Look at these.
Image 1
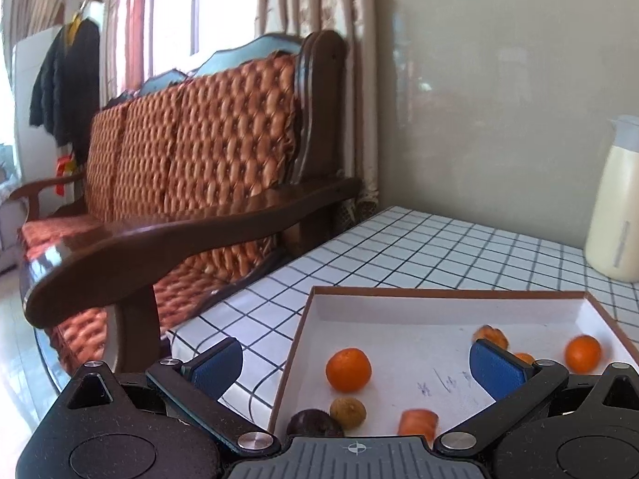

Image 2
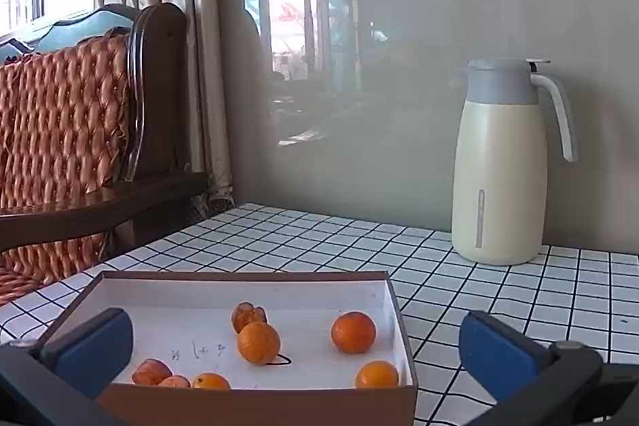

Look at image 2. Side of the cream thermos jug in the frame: right.
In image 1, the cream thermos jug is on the right.
